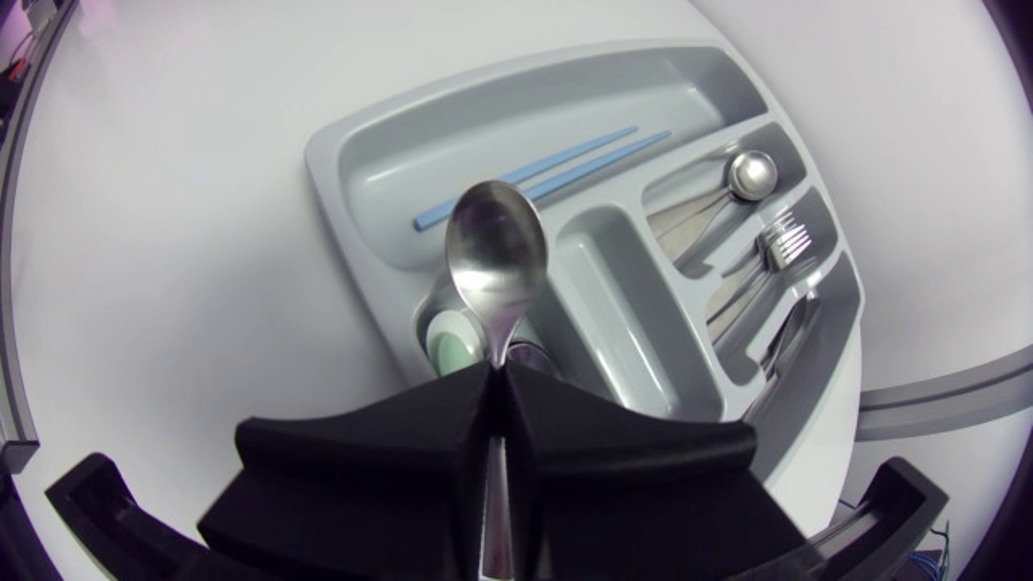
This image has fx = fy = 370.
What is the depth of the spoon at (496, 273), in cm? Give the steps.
Physical size: about 2.8 cm
Opposite edges: (455, 285), (546, 259)
Apparent size = sqrt((546 - 455)^2 + (285 - 259)^2) = 95 px
Distance = focal length * physical size / apparent size = 370 * 2.8 / 95 = 10.9 cm
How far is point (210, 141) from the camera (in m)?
0.16
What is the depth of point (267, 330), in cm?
14.5
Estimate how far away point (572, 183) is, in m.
0.21
